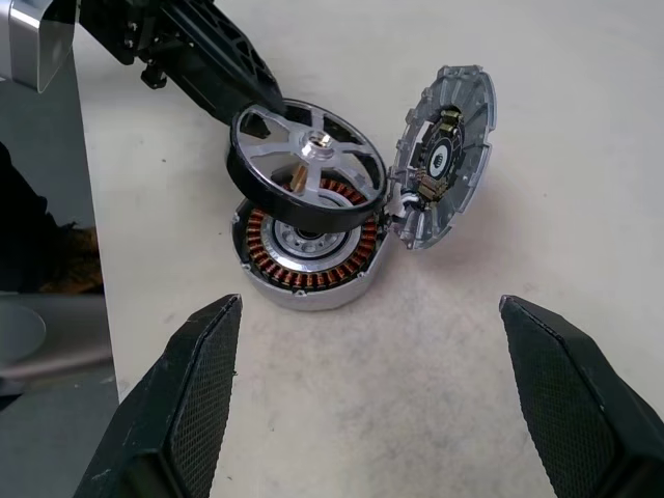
Question: How much farther off is pixel (468, 483) than pixel (201, 432)?
A: 38.0 cm B: 20.3 cm C: 10.8 cm
Answer: C

Question: At what distance from the camera does the lid @ (445, 157) appear?
A: 39.8 cm B: 173.4 cm C: 19.1 cm D: 83.1 cm
Answer: C

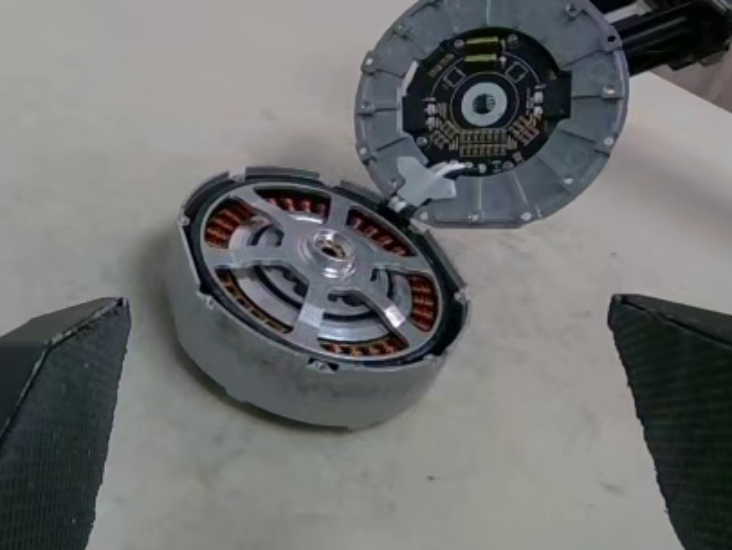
Question: How much farther off is pixel (487, 49) than the round grey motor housing @ (255, 359)?
A: 21.2 cm B: 10.2 cm C: 44.1 cm D: 4.9 cm
Answer: D

Question: At what distance from the camera does pixel (709, 35) appear?
A: 134.8 cm B: 62.2 cm C: 292.3 cm D: 28.7 cm
Answer: D

